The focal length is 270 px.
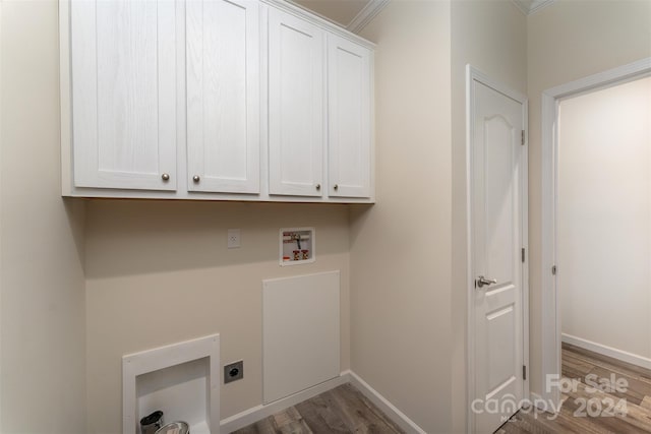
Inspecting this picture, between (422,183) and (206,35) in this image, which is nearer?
(206,35)

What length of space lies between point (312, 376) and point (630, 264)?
2.90m

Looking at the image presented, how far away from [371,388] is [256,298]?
3.40 feet

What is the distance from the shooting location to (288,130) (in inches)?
57.7

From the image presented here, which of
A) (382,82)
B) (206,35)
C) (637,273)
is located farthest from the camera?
(637,273)

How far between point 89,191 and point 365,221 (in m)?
1.50

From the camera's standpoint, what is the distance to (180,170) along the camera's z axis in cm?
118

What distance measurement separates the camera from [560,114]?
2730 mm

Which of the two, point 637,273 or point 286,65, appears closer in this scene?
point 286,65

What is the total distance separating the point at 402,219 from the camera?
1628mm

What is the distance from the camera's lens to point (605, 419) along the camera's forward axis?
1.71 metres

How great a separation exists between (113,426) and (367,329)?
1.50 meters

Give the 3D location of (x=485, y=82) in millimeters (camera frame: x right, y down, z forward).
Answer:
(910, -763, 1520)

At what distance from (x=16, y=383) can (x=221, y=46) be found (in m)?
1.40

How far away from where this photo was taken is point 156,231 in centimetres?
141

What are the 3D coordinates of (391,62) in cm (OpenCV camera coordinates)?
(41, -97, 168)

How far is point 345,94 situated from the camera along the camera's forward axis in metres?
1.67

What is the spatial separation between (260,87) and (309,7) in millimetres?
879

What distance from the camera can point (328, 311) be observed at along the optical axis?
197 centimetres

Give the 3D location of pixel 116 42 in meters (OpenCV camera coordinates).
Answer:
(-0.83, -0.69, 1.06)

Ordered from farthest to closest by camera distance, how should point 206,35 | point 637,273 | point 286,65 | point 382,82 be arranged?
point 637,273 → point 382,82 → point 286,65 → point 206,35

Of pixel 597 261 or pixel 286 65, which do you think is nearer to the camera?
pixel 286 65

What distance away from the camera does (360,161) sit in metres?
1.75
